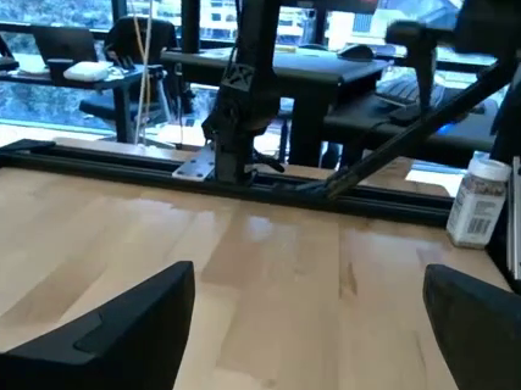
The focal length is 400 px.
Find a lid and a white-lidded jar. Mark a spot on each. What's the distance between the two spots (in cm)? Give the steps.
Lid: at (488, 170), depth ≈ 45.9 cm
White-lidded jar: at (481, 196), depth ≈ 46.7 cm
Gap in the image plane ≈ 3.1 cm
Depth gap = 46.7 − 45.9 = 0.8 cm
Distance = √(gap in the image plane² + depth gap²) = √(3.1² + 0.8²) = 3.2 cm
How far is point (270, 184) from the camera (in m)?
0.611
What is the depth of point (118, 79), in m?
1.949
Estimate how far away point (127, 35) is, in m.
2.516
